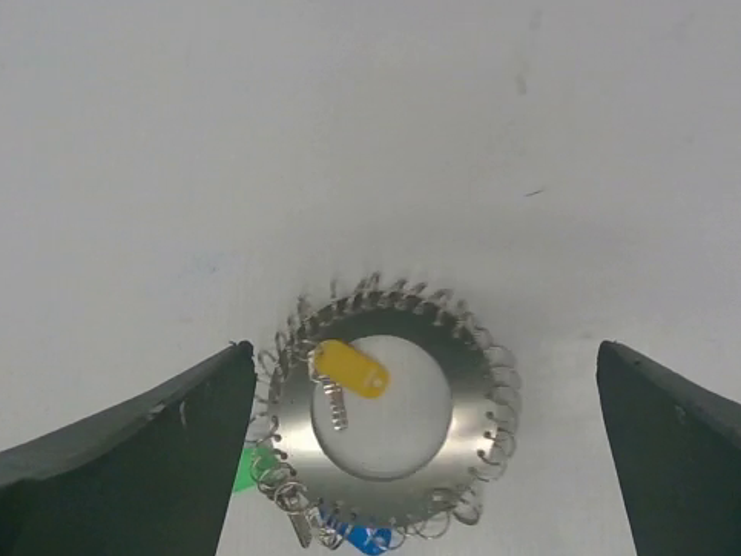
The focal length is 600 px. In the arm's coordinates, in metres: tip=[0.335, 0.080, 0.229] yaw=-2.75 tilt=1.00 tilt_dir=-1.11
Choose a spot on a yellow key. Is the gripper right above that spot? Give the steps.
Yellow key: pixel (338, 361)
Spot straight below the gripper: (465, 350)
Error right in the image ≈ -0.081 m
Error up in the image ≈ -0.007 m
Image right, in the arm's axes = (cos(yaw), sin(yaw)) = (cos(-2.75), sin(-2.75)) = (-0.924, -0.382)
Image up, in the arm's axes = (-sin(yaw), cos(yaw)) = (0.382, -0.924)
Move = error right * image right + error up * image up = -0.081 * (-0.924, -0.382) + (-0.007) * (0.382, -0.924) = (0.072, 0.037) m
Goal = tip + move = (0.335, 0.080) + (0.072, 0.037) = (0.407, 0.117) m
Distance to move = sqrt(0.072^2 + 0.037^2) = 0.081 m
Lined up (within 0.02 m)? 0.081 >= 0.02, so no
